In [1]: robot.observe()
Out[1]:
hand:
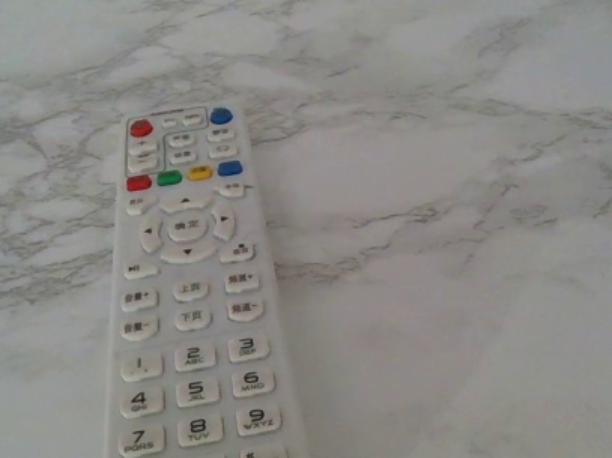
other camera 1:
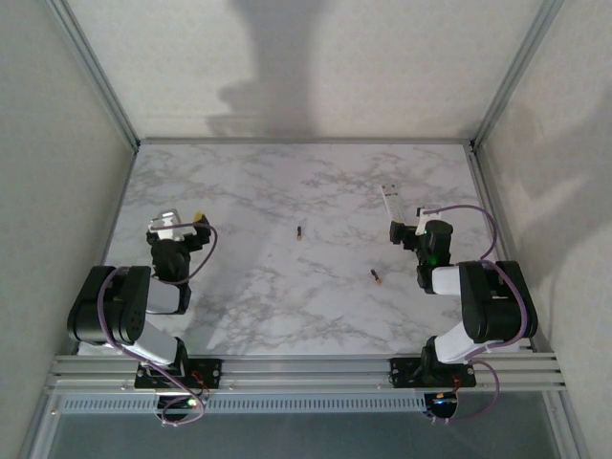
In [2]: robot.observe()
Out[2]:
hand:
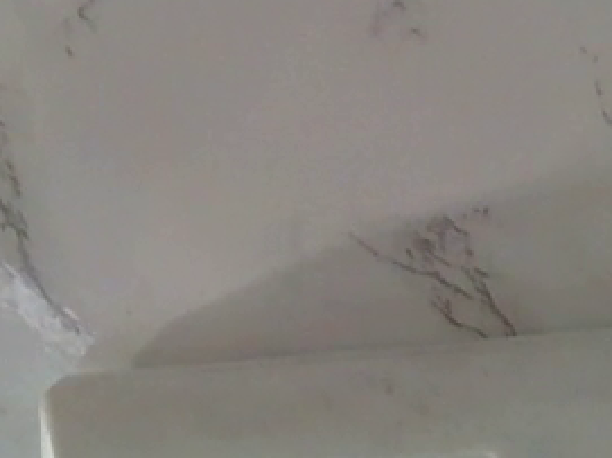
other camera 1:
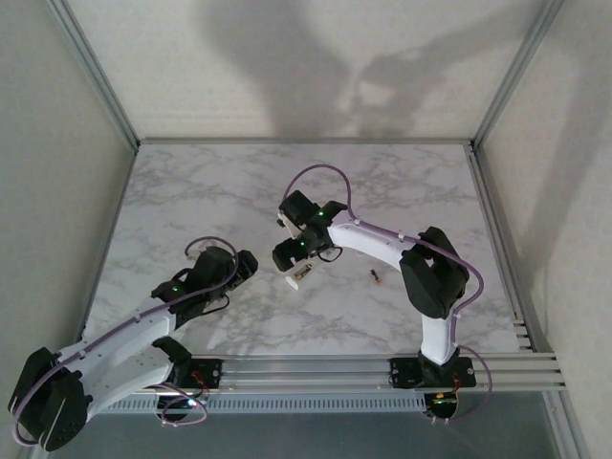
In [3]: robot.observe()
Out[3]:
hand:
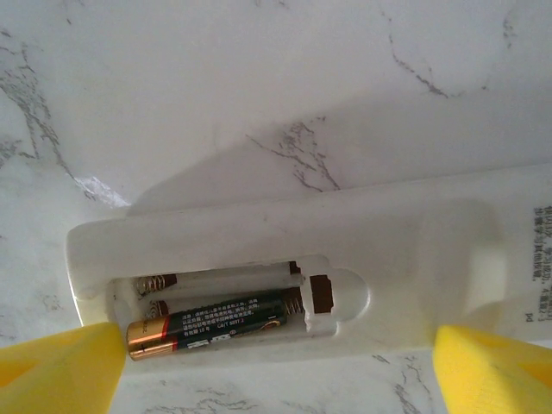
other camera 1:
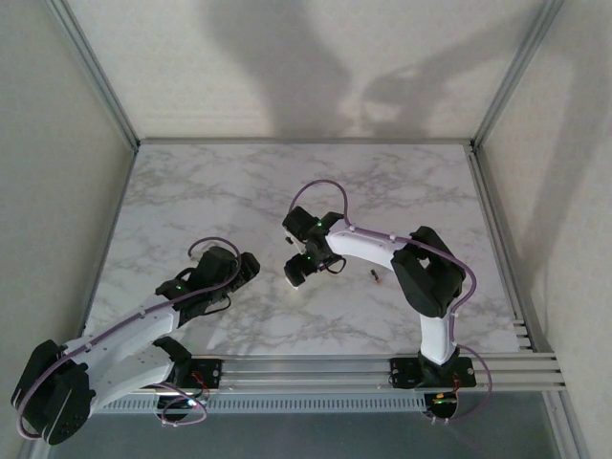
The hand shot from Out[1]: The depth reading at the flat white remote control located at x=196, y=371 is 15.3 centimeters.
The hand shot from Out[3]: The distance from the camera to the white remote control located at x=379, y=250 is 8.6 centimeters.
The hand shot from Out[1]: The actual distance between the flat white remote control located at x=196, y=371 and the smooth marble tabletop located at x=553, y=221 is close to 13.5 centimeters.
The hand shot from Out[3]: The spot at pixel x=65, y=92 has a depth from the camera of 10.0 centimeters.
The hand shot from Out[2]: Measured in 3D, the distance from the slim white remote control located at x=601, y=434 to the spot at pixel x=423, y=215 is 4.3 centimeters.
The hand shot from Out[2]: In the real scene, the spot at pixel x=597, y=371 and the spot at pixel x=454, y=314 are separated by 2.6 centimeters, point to point.
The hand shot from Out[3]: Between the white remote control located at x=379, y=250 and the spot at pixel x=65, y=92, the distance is 10.1 centimeters.
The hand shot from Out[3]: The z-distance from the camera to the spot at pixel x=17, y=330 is 12.4 centimeters.
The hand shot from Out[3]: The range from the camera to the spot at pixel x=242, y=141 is 10.0 centimeters.
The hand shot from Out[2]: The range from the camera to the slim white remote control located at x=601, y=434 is 13.6 centimeters.
